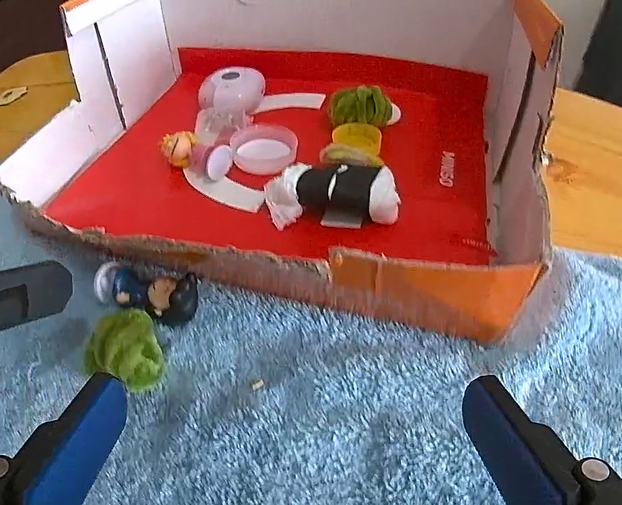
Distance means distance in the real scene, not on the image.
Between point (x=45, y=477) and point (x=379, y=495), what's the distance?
Best guess: 113 mm.

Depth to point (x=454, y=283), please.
135 mm.

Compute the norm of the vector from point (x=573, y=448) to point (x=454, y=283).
It's about 90 mm.

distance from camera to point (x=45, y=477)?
About 60 mm.

